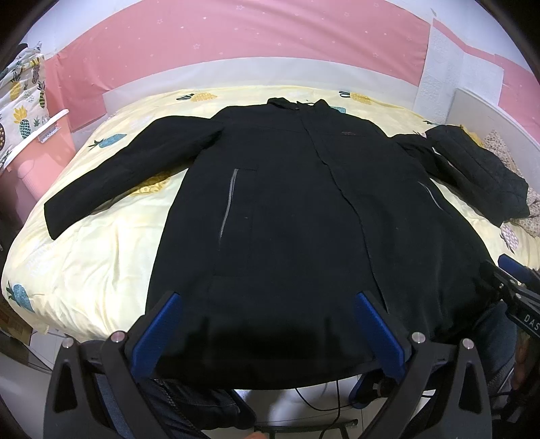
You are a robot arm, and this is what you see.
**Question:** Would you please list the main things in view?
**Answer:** A black long-sleeved garment on a pale yellow patterned sheet, a pink bin, a pink and white wall, and black grippers with blue pads are in view.

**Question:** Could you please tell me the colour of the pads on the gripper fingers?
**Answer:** Blue

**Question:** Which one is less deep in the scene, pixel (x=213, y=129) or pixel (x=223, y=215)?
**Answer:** pixel (x=223, y=215)

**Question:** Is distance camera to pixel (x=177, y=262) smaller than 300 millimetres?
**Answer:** yes

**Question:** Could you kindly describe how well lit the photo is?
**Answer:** The scene is brightly and fairly evenly lit, although the dark fabric shows little detail.

